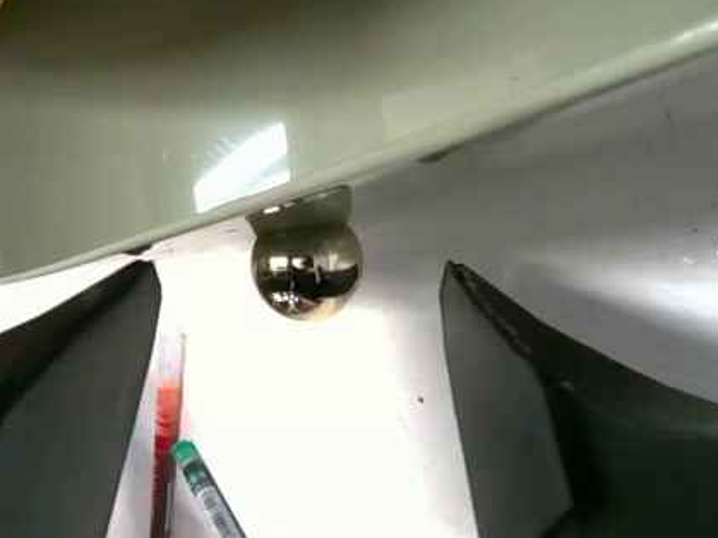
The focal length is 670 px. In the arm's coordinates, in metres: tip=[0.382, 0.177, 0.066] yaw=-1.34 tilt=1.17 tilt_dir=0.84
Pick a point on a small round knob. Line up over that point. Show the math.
Small round knob: pixel (305, 268)
Going straight down, the gripper lands at: (461, 264)
Error right in the picture ≈ 0.017 m (measured parallel to the ground, though from here the point appears left of the landing spot)
Error up in the picture ≈ 0.005 m
Picture right, in the arm's axes = (cos(yaw), sin(yaw)) = (cos(-1.34), sin(-1.34)) = (0.229, -0.973)
Picture up, in the arm's axes = (-sin(yaw), cos(yaw)) = (0.973, 0.229)
Move = error right × picture right + error up × picture up = 0.017 × (0.229, -0.973) + 0.005 × (0.973, 0.229) = (0.009, -0.015) m
Goal = tip + move = (0.382, 0.177) + (0.009, -0.015) = (0.391, 0.162) m
Distance to move = √(0.009² + (-0.015)²) = 0.017 m
Lined up before moving (within 0.02 m)? 0.017 < 0.02, so yes
